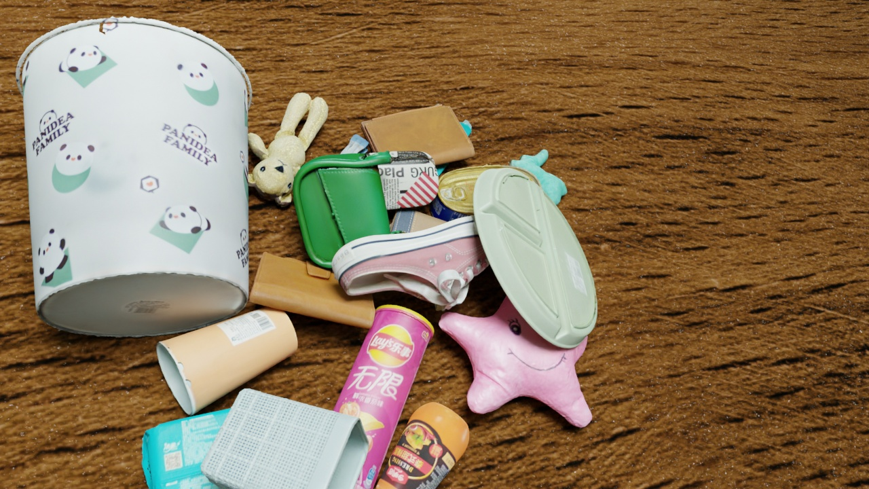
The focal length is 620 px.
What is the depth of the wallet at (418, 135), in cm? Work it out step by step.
Edges: (371, 148), (463, 129)
Actual size ~ 13.0 cm
Size in pixels = sqrt((463 - 371)**2 + (148 - 129)**2) = 94 px
Distance from the camera = focal length * actual size / size in pixels = 620 * 13.0 / 94 = 85.7 cm
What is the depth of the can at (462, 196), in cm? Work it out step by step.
Edges: (430, 210), (538, 181)
Actual size ~ 14.9 cm
Size in pixels = sqrt((538 - 430)**2 + (210 - 181)**2) = 112 px
Distance from the camera = focal length * actual size / size in pixels = 620 * 14.9 / 112 = 82.5 cm
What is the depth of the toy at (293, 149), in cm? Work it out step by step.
Edges: (303, 92), (260, 194)
Actual size ~ 14.0 cm
Size in pixels = sqrt((303 - 260)**2 + (194 - 92)**2) = 111 px
Distance from the camera = focal length * actual size / size in pixels = 620 * 14.0 / 111 = 78.2 cm
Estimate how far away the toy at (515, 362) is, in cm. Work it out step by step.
Edges: (450, 337), (587, 338)
Actual size ~ 15.8 cm
Size in pixels = sqrt((587 - 450)**2 + (338 - 337)**2) = 137 px
Distance from the camera = focal length * actual size / size in pixels = 620 * 15.8 / 137 = 71.5 cm
